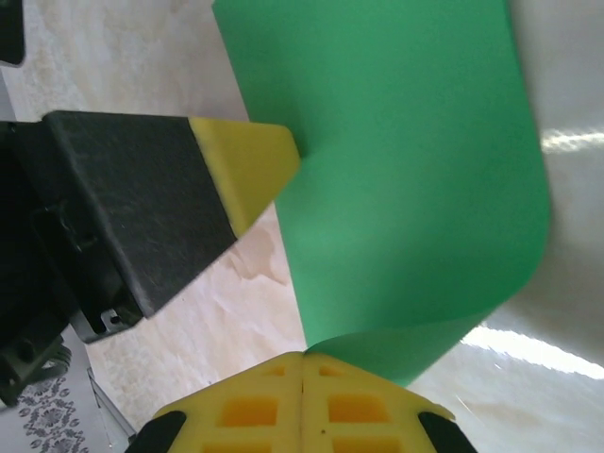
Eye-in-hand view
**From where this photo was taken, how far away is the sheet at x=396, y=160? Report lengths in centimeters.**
10.7 centimeters

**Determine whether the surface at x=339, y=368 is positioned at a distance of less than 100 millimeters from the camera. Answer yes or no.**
Yes

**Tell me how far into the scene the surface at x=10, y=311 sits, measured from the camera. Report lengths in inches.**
3.2 inches

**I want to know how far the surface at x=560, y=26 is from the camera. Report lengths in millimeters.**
74 millimeters

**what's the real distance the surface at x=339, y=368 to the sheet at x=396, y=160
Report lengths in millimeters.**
60 millimeters

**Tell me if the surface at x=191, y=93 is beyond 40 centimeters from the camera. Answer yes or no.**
No

